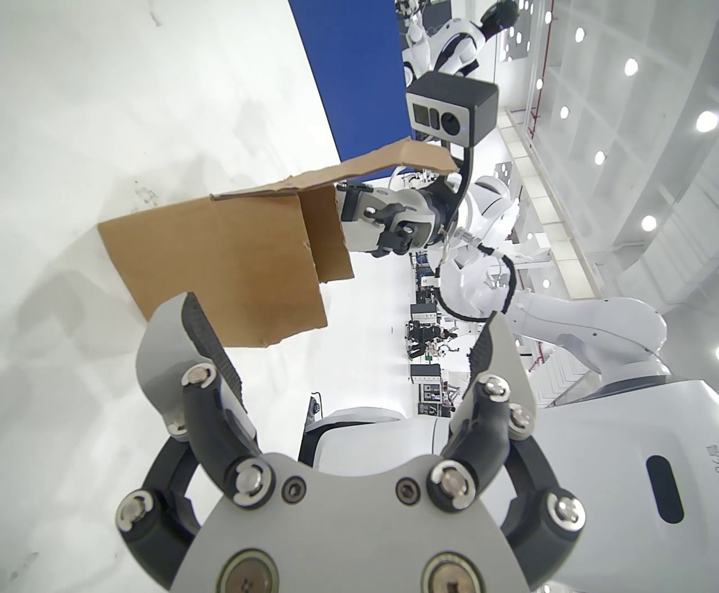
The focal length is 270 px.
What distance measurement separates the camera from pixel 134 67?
0.154 meters

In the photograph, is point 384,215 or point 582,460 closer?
point 384,215

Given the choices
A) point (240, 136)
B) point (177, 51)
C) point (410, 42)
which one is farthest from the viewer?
point (410, 42)

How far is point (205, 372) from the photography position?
0.077m

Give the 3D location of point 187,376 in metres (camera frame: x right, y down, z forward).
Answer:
(-0.046, 0.021, 0.075)

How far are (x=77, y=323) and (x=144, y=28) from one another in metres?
0.195

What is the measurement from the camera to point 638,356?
383mm

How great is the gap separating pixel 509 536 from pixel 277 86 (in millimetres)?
431

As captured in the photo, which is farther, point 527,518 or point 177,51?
point 177,51

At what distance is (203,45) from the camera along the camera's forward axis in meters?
0.209

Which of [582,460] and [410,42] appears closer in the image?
[582,460]

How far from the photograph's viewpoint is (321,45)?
0.764 meters

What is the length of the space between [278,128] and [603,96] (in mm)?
7060

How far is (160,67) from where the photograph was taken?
0.172 meters

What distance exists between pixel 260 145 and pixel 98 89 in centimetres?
16.3

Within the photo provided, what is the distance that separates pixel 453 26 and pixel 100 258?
2453mm

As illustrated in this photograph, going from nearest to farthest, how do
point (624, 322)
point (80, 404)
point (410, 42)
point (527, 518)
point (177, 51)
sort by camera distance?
point (527, 518)
point (80, 404)
point (177, 51)
point (624, 322)
point (410, 42)

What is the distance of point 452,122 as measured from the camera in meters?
0.192

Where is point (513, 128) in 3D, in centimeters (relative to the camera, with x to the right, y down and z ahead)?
(412.3, -442.7, 650.5)

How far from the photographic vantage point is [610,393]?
362mm

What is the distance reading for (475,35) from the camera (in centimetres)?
159.3

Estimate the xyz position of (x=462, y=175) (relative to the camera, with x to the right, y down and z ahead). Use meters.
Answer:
(0.105, -0.120, 0.248)

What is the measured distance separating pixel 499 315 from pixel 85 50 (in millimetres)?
254
